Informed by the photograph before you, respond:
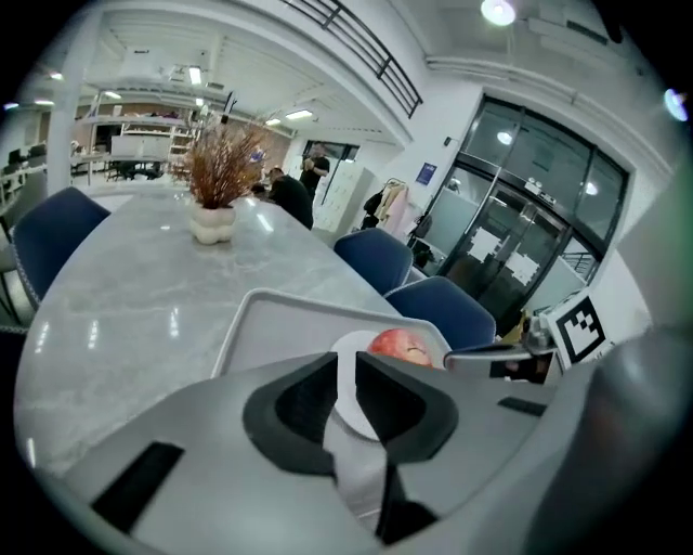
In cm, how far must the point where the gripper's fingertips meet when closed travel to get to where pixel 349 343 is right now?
13.2

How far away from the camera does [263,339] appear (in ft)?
0.607

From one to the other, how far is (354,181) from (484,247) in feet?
9.895

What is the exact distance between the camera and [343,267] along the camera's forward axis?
0.478 meters

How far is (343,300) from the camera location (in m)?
0.343

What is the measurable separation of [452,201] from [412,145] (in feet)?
4.839

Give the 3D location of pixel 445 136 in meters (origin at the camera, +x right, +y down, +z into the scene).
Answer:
(1.976, -2.764, 2.351)

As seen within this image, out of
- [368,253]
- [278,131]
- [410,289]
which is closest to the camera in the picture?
[410,289]

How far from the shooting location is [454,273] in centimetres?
291.9

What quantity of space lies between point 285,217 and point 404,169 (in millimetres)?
3456

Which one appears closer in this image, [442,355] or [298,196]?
[442,355]

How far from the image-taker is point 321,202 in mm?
4384

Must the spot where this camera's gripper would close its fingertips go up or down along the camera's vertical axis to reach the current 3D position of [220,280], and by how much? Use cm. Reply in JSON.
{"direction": "up", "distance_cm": 4.5}

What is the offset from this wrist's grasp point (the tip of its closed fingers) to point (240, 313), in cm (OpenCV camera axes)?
(-13.7, -0.6, 6.9)

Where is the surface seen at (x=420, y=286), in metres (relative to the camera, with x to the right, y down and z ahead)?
(0.274, 0.042, 0.566)

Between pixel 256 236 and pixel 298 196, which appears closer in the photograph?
pixel 256 236

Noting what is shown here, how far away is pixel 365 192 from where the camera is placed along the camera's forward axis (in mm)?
3673

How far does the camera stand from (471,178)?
96.25 inches

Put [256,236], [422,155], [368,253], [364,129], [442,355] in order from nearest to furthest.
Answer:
[442,355], [256,236], [368,253], [422,155], [364,129]

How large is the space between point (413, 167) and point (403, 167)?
0.224 m

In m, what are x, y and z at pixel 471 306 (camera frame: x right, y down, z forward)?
(0.426, 0.105, 0.470)

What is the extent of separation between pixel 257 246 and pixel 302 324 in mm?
256

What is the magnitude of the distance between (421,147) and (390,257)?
3.519 m

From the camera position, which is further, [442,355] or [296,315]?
[442,355]

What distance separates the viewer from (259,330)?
192 millimetres

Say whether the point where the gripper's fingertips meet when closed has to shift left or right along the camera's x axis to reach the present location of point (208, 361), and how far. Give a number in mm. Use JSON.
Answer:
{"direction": "left", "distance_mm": 163}

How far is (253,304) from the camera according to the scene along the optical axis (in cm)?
21.5
